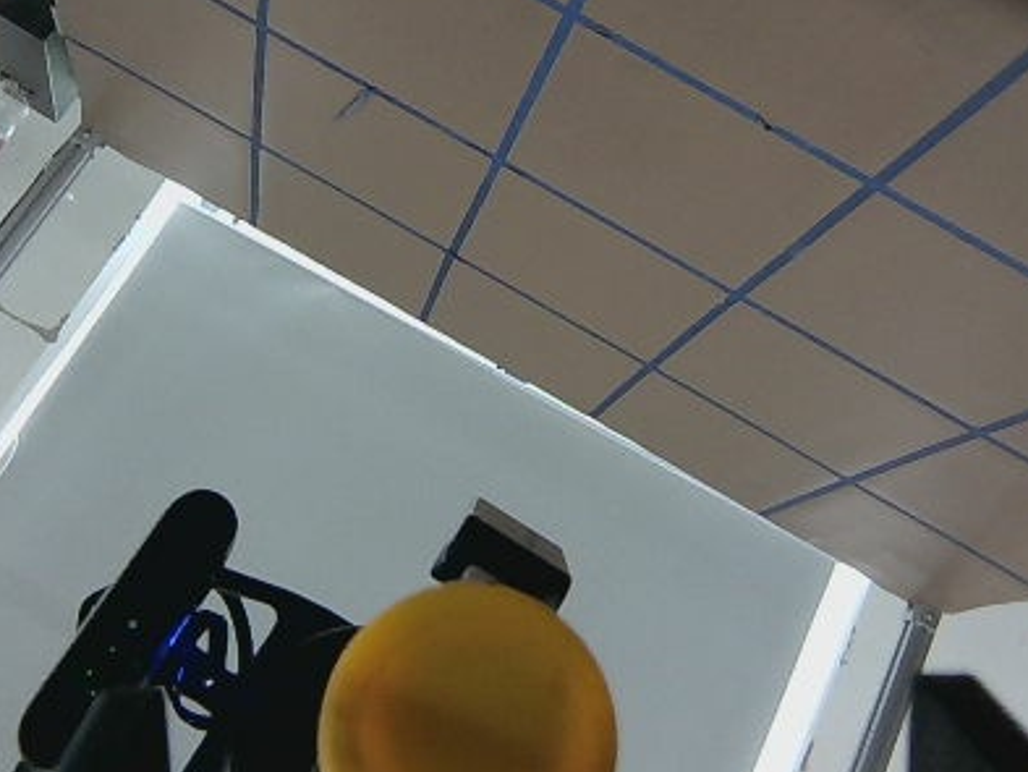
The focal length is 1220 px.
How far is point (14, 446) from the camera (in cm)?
234.1
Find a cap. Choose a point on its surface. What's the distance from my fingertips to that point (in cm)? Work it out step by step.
Where the fingertips would meet: at (531, 707), depth ≈ 16.0 cm
Cap: at (464, 731), depth ≈ 18.0 cm
Ahead = object depth - fingertip depth = 18.0 - 16.0 = 2.0 cm
Right of the fingertips ≈ -0.9 cm
Down from the fingertips ≈ 1.1 cm
Straight-line distance = √(ahead² + right² + down²) = √(2.0² + (-0.9)² + 1.1²) = 2.5 cm
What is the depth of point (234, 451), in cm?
237.1
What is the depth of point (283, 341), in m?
2.439
